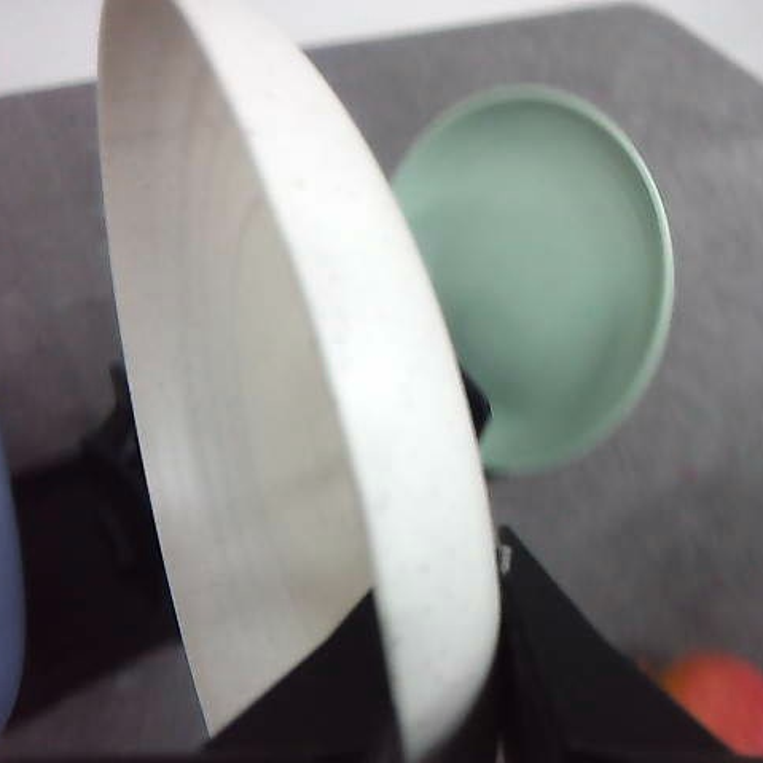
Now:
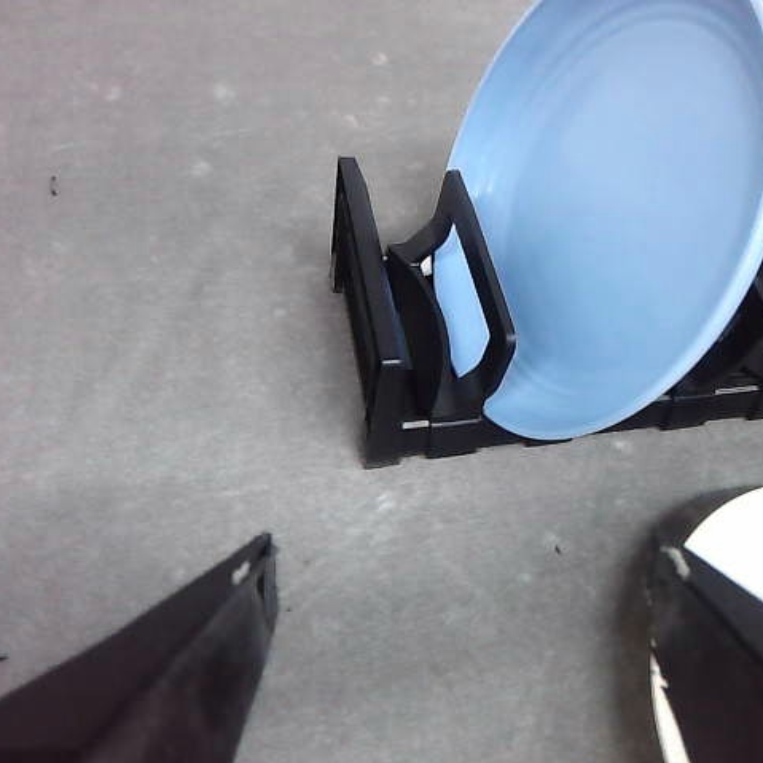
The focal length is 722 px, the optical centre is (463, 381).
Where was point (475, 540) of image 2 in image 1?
out of view
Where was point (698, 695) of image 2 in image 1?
on the gripper
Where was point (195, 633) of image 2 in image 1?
on the gripper
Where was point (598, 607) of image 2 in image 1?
out of view
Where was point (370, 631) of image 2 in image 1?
out of view
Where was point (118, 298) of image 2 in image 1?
out of view
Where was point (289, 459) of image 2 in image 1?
out of view
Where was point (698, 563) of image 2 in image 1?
on the gripper
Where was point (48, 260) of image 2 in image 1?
out of view
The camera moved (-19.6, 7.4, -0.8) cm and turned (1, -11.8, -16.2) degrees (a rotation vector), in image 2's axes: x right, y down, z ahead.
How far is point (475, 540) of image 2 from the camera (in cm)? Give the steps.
Match in image 1: out of view, so can't triangulate
Depth by eye ~ 32.1 cm
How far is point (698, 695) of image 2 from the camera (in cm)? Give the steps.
Match in image 1: it moves with the camera, so can't triangulate
Depth by eye ~ 10.2 cm
